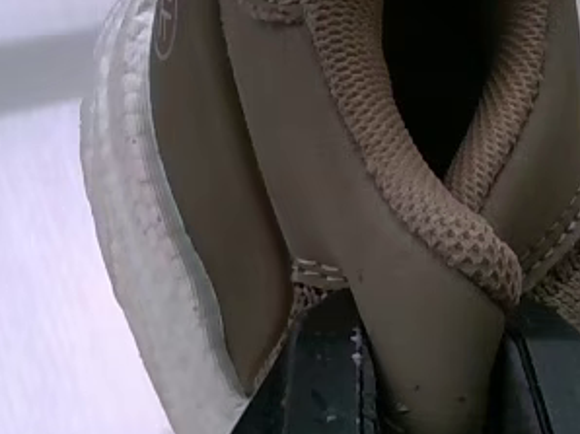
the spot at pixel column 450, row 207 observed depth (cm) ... 7.6
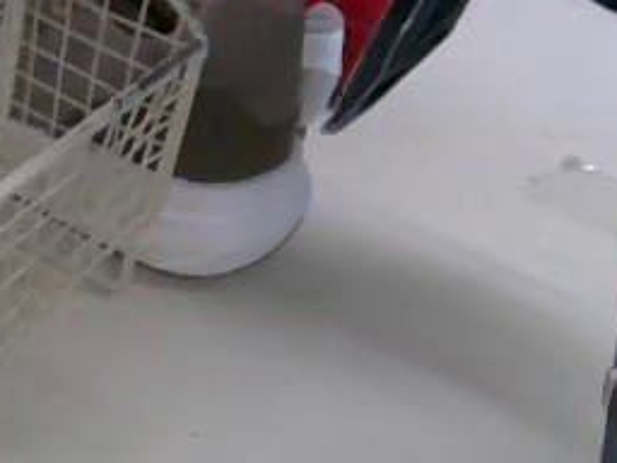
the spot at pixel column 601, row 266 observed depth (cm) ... 46.7
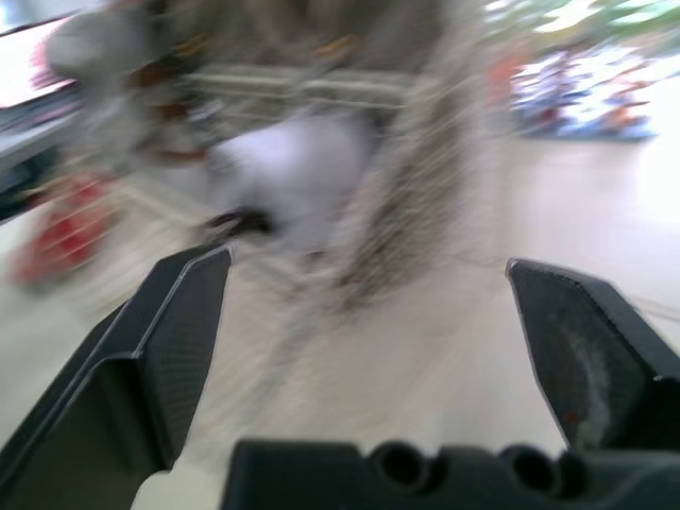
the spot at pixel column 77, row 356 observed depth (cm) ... 6.0
